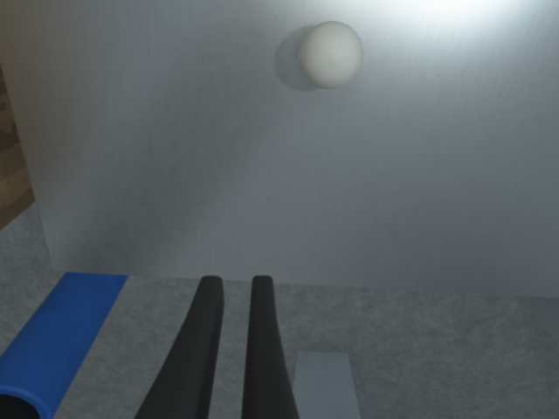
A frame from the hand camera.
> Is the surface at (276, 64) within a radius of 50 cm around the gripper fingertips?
Yes
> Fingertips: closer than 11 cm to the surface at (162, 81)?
No
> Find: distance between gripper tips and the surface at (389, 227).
26.2 cm
